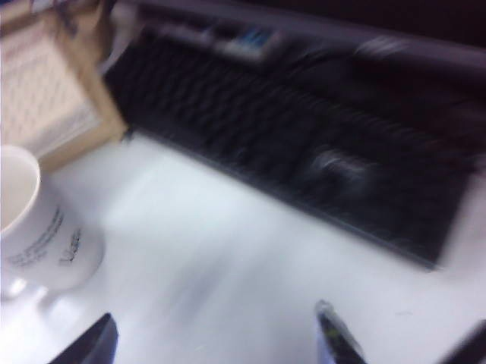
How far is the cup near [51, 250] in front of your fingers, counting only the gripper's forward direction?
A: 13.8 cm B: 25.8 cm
A

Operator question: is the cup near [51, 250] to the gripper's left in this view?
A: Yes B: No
A

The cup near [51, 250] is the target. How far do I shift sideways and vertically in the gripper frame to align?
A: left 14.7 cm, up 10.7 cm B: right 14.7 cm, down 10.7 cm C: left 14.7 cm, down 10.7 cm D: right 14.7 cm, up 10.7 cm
C

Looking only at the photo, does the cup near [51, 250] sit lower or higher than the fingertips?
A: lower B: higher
B

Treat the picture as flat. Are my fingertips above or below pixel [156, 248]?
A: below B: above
A

